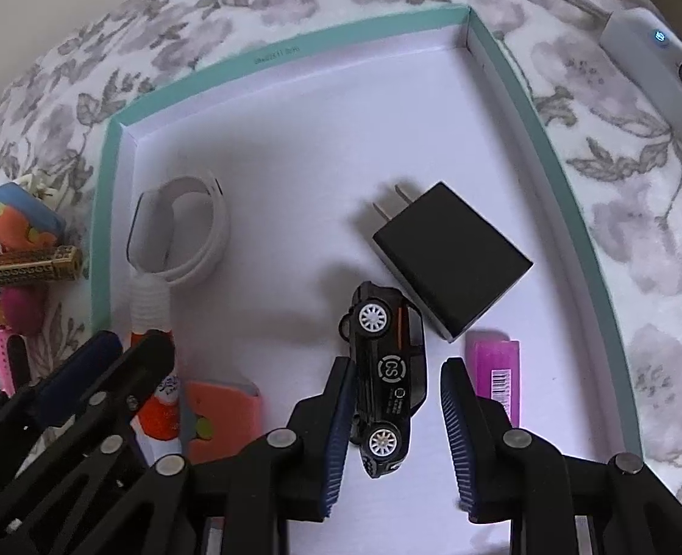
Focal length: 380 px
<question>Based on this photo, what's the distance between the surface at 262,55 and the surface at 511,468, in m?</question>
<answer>About 0.222 m, straight-line.</answer>
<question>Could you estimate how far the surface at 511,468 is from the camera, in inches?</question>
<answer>It's roughly 2.6 in from the lens.</answer>
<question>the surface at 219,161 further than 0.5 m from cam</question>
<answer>No</answer>
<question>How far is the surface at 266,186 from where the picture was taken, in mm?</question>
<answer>The depth is 189 mm.</answer>
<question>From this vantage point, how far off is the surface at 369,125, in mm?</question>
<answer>The depth is 187 mm.</answer>
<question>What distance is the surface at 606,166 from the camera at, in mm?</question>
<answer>Estimated at 161 mm.</answer>
